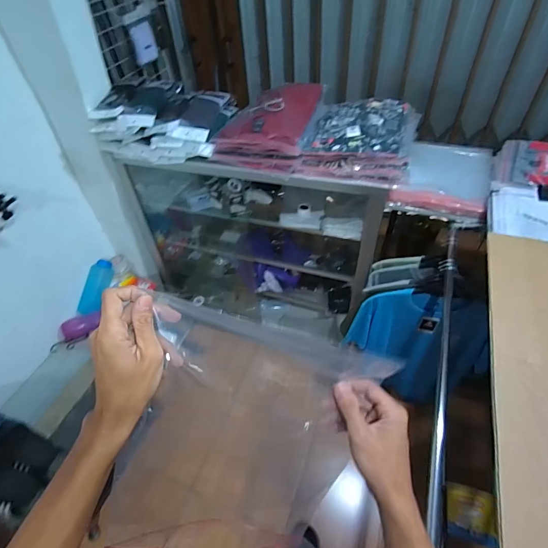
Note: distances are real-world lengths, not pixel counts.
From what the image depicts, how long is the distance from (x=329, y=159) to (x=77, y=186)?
1.034m

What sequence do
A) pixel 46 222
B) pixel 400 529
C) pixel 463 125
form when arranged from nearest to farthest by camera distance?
pixel 400 529
pixel 46 222
pixel 463 125

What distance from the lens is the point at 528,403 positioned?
612mm

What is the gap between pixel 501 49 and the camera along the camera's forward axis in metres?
1.628

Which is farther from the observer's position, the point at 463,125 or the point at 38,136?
the point at 463,125

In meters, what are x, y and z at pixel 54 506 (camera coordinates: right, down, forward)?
(-0.208, 0.218, 0.310)

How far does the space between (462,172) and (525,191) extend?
0.427 meters

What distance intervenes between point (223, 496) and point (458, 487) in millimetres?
920

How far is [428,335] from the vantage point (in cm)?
119.8

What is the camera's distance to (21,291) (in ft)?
4.098

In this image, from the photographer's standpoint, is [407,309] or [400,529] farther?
[407,309]

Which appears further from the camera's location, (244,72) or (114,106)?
(244,72)

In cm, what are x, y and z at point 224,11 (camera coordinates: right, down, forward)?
(-29.2, -149.9, 184.8)

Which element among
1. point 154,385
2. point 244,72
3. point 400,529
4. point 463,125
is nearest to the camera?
point 154,385

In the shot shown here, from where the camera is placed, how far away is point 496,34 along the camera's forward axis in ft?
5.252

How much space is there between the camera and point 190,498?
1477 millimetres

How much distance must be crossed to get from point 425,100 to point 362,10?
1.845ft

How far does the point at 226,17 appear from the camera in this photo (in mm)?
1845

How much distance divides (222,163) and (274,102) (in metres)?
0.259

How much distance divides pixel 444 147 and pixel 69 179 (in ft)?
5.011

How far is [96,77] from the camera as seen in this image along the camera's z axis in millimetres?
1025

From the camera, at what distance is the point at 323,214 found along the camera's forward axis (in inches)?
48.61

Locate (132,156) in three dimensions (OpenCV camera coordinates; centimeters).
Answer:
(-50.6, -41.9, 114.5)
